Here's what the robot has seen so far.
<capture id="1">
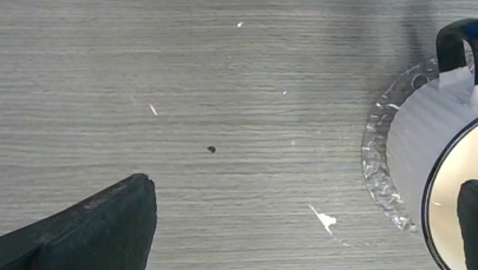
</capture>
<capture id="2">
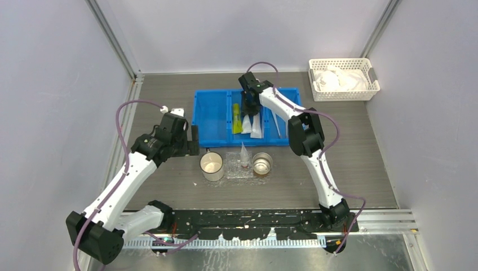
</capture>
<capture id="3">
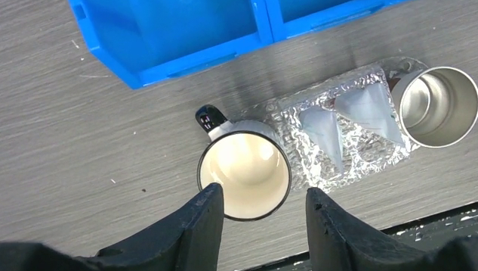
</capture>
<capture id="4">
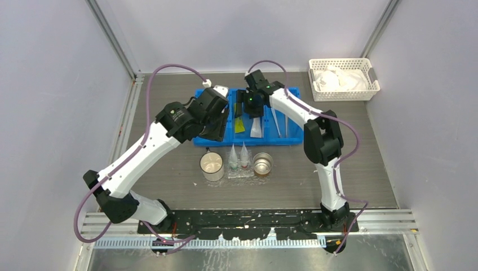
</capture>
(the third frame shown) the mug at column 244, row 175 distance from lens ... 39.7 cm
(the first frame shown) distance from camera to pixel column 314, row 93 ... 29.1 cm
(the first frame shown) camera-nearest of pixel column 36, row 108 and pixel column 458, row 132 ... pixel column 458, row 132
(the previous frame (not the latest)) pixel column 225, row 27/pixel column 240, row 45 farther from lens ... pixel column 225, row 27
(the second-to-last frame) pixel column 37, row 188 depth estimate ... 43.4 cm
